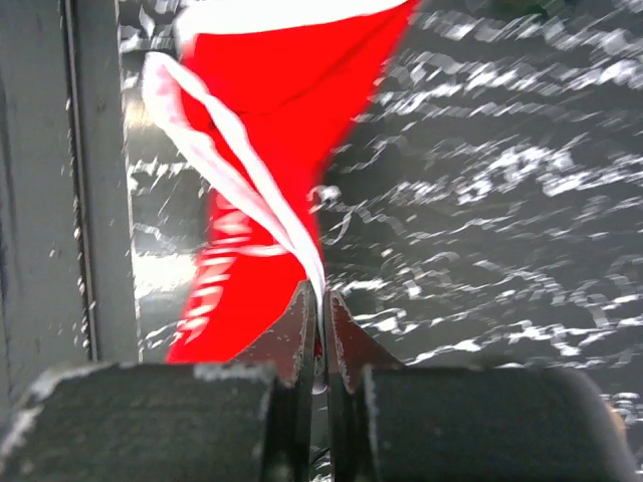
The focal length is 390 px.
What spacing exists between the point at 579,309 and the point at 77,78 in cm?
62.8

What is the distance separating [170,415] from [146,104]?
1.291ft

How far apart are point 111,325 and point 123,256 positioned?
0.213 ft

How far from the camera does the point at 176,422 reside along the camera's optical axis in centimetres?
3.1

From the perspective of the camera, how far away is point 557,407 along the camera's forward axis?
3.1 centimetres

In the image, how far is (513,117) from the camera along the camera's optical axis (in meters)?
0.478

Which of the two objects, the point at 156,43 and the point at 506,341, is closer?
the point at 156,43

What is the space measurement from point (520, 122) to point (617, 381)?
383 millimetres

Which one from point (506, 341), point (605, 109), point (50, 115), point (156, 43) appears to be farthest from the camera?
point (605, 109)

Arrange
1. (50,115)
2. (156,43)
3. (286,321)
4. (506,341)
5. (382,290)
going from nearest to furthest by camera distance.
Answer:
1. (286,321)
2. (50,115)
3. (156,43)
4. (382,290)
5. (506,341)

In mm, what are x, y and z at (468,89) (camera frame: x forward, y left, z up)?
(459, -168, 183)

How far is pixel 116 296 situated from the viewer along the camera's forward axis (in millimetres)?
361

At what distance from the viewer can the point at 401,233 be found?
1.442ft

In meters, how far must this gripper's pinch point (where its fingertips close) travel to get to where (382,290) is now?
0.295

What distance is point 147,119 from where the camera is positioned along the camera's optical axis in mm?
365

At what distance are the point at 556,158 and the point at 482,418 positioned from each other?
0.560 m

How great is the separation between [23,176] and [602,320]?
685mm

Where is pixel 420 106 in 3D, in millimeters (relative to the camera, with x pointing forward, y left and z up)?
(442, -107, 156)

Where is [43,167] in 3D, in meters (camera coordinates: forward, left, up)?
(0.339, 0.245, 0.068)

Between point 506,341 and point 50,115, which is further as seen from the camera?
point 506,341

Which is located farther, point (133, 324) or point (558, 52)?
point (558, 52)

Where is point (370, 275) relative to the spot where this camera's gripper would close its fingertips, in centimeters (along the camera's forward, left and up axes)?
(28.1, -5.1, -1.4)

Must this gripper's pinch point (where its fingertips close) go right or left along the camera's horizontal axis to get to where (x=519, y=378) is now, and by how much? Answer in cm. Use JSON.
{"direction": "right", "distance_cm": 1.8}

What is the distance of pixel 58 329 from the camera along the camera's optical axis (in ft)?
1.135

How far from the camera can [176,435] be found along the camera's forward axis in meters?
0.030

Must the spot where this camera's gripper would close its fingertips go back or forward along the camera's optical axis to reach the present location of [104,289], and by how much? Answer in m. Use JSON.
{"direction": "forward", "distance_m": 0.209}

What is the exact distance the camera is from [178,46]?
1.212 ft
